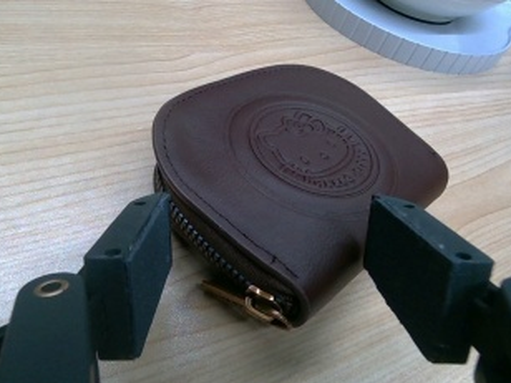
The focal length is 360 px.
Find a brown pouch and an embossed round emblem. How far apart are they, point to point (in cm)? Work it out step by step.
Brown pouch: pixel (281, 146), depth ≈ 12.8 cm
Embossed round emblem: pixel (311, 148), depth ≈ 13.1 cm
Offset across the image ≈ 1.1 cm
Depth offset = 13.1 - 12.8 = 0.3 cm
Distance = √(offset across the image² + depth offset²) = √(1.1² + 0.3²) = 1.1 cm
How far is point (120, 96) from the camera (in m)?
0.168
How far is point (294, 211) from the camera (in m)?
0.112
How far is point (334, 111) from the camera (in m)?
0.149
